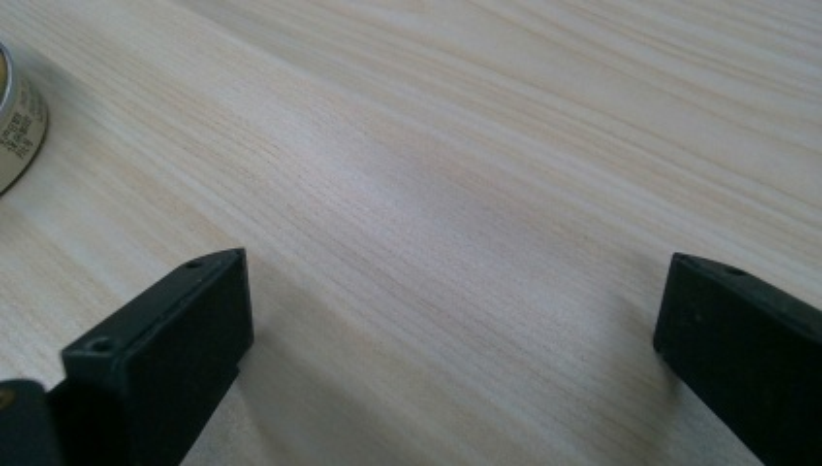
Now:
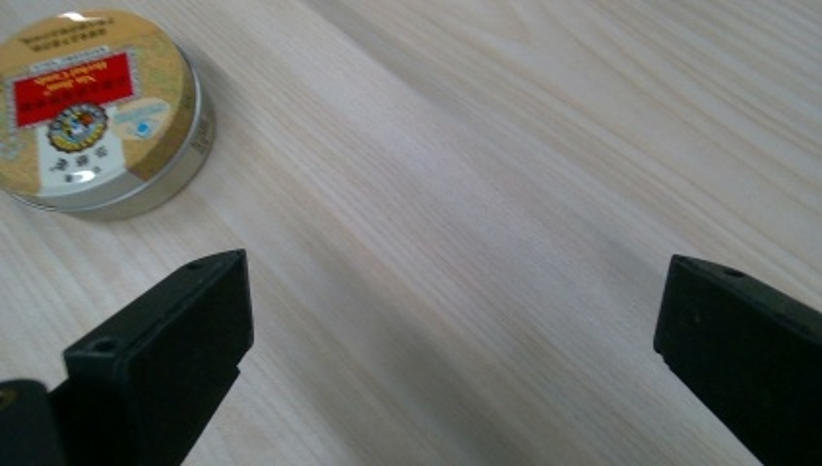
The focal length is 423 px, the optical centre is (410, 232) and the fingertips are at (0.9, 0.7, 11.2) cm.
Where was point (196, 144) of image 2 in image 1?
[10, 144]
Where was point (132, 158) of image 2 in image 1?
out of view
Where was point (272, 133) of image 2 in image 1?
[122, 128]
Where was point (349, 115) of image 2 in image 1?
[220, 100]
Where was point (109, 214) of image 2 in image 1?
out of view
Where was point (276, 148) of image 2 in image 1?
[126, 144]
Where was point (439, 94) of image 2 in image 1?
[326, 68]
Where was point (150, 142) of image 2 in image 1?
out of view
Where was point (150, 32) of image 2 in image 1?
out of view
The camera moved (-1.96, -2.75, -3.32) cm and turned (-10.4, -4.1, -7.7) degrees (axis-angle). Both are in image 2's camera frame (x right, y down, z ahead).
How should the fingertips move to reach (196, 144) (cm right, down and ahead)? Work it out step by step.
Match in image 1: (10, 144)
Lens distortion: small
Corrected for the turn = (10, 144) rotated by (10.4, 4.1, 7.7) degrees = (60, 16)
Parallax in x = 60 - 196 = -136 px
Pixels from centre = 60 - 410 = -350 px
Depth = (focal length × move right - pixels from centre × move ahead) / parallax = (423 × (-1.96) - (-350) × (-3.32)) / (-136) = (-829.08 - 1162) / (-136) = -1991.08 / (-136) = 14.6 cm
Right of the camera = (x - centre x) × depth / focal length = (196 - 410) × 14.6 / 423 = -7.4 cm
Down from the camera = (y - centre y) × depth / focal length = (144 - 232) × 14.6 / 423 = -3.0 cm
From the fingertips = (right, down, depth) - fingertips = (-7.4, -3.0, 14.6) - (0.9, 0.7, 11.2) = (-8.3, -3.7, 3.4) cm
Would closing now pinch that exact spot? no
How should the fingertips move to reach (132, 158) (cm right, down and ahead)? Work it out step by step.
Match in image 1: out of view, so can't triangulate
Estimated depth ≈ 12.6 cm
Right of the camera = (x - centre x) × depth / focal length = (132 - 410) × 12.6 / 423 = -8.3 cm
Down from the camera = (y - centre y) × depth / focal length = (158 - 232) × 12.6 / 423 = -2.2 cm
From the fingertips = (right, down, depth) - fingertips = (-8.3, -2.2, 12.6) - (0.9, 0.7, 11.2) = (-9.2, -2.9, 1.4) cm
Would closing now pinch that exact spot? no
